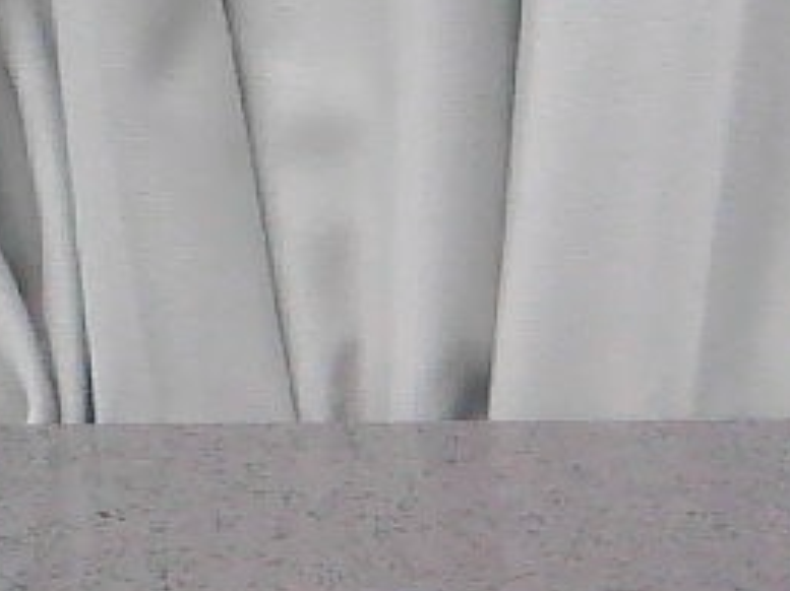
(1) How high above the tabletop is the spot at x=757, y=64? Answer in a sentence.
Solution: It's 14.5cm up.
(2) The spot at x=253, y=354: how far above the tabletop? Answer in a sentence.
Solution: It's 2.7cm up.
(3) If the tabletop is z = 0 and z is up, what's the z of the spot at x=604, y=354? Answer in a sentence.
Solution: Its height is 2.9cm.
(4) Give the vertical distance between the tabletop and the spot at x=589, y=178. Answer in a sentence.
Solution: It's 10.1cm up.
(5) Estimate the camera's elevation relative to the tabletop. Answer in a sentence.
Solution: The camera is at 23.5cm.
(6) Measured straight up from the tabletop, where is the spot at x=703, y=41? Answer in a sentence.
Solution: Its height is 15.3cm.
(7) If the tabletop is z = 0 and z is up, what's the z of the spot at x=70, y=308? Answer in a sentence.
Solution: Its height is 4.4cm.
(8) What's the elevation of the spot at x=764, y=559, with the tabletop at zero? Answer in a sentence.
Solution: Its height is 0.0cm.
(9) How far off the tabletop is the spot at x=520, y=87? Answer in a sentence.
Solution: Its height is 13.3cm.
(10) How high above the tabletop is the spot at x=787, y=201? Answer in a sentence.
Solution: It's 9.1cm up.
